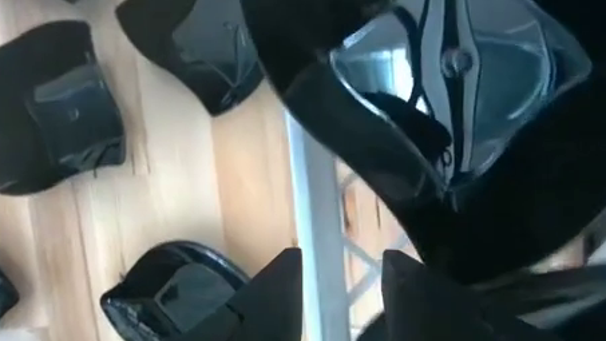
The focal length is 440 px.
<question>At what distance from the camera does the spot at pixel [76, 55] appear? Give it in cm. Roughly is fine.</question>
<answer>26 cm</answer>
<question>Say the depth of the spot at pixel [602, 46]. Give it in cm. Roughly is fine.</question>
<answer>10 cm</answer>
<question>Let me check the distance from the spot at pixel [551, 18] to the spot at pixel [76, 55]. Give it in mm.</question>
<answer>250 mm</answer>
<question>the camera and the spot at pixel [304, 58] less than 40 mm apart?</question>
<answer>nope</answer>
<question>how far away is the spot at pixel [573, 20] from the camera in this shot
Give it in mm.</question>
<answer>102 mm</answer>
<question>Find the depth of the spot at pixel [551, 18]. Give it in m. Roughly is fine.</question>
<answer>0.10 m</answer>
